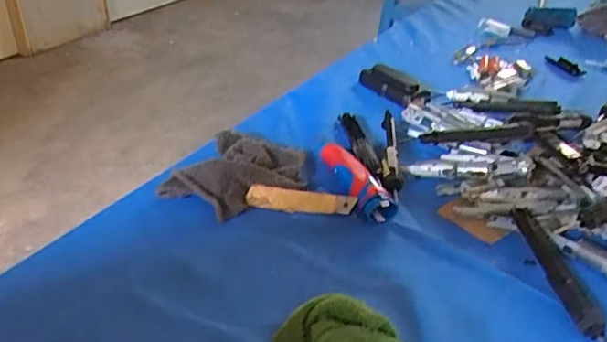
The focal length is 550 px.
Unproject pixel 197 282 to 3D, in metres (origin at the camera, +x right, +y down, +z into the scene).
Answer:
(-0.092, 0.096, 0.475)

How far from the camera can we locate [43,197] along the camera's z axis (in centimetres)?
157.1

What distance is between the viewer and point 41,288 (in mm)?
465

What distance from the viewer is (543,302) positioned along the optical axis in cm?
46.5

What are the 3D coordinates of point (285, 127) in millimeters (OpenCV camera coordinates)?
(-22, -55, 696)

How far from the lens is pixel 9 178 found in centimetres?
161.8

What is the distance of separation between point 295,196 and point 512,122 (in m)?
0.282

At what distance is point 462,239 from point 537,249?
0.229 feet

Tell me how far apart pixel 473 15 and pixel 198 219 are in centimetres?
77.3

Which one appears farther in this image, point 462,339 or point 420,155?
point 420,155

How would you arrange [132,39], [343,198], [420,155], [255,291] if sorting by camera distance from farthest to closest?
[132,39] > [420,155] > [343,198] > [255,291]

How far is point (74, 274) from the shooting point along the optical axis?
1.576ft

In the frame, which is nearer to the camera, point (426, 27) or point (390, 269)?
point (390, 269)

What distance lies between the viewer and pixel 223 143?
65.2 centimetres

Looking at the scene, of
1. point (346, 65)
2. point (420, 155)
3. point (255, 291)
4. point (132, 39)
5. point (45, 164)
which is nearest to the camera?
point (255, 291)

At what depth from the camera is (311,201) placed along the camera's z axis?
1.818ft

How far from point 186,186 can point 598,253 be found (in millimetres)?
396

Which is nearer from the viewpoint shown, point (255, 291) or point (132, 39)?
point (255, 291)

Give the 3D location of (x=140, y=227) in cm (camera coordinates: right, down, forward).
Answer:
(-15.9, 5.5, 53.7)

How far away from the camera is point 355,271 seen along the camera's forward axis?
0.491 meters

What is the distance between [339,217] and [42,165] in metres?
1.435

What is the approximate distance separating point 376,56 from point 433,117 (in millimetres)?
219

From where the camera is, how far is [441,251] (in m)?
0.514
